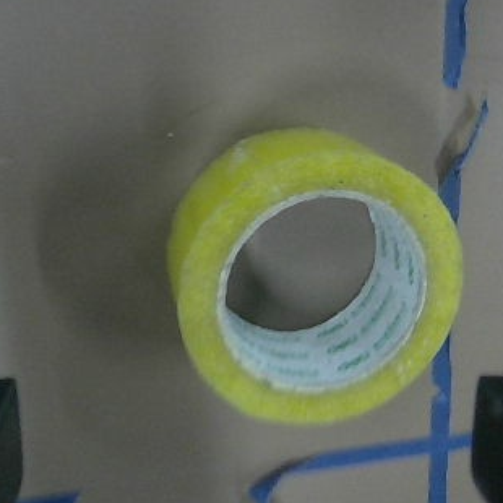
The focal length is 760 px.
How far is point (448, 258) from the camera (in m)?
0.290
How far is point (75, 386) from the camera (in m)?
0.341
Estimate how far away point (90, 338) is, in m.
0.336
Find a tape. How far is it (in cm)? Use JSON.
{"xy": [323, 374], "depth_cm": 30.9}
